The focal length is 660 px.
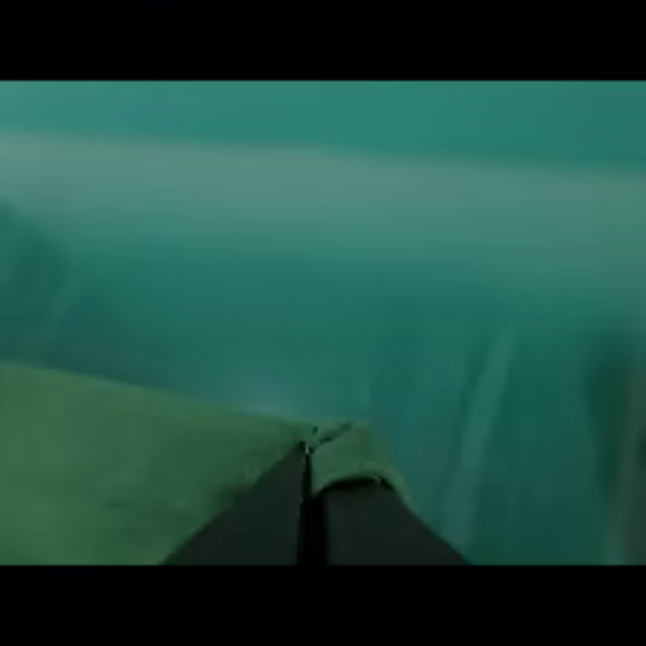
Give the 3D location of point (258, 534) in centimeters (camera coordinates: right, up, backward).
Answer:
(-0.4, -3.0, -11.4)

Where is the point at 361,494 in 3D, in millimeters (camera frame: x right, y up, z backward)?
(16, -27, -132)

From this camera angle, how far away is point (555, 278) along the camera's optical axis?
558mm

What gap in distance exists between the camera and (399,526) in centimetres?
11.7

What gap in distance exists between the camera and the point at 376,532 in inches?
4.51

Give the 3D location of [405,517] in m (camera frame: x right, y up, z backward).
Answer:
(0.023, -0.029, -0.121)

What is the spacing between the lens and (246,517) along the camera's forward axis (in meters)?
0.12

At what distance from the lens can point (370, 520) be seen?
0.392 ft

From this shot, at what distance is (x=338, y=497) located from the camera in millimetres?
131

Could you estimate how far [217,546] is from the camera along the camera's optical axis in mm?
110

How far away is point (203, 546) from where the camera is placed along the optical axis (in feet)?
0.36

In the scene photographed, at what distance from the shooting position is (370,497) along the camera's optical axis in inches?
5.10
